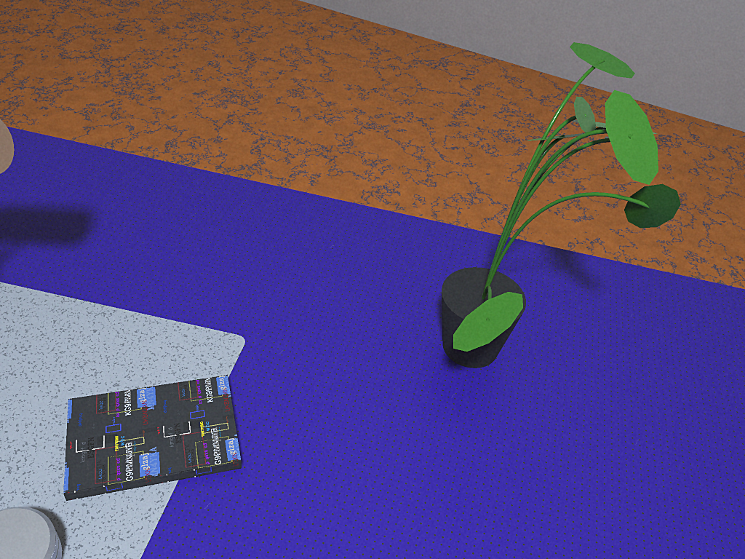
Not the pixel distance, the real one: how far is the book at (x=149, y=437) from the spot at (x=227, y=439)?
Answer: Roughly 8.2 cm.
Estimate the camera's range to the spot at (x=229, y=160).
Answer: Roughly 264.9 cm.
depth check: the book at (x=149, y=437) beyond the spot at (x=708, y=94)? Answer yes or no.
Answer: No.
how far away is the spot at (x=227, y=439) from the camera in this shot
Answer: Roughly 74.6 cm.
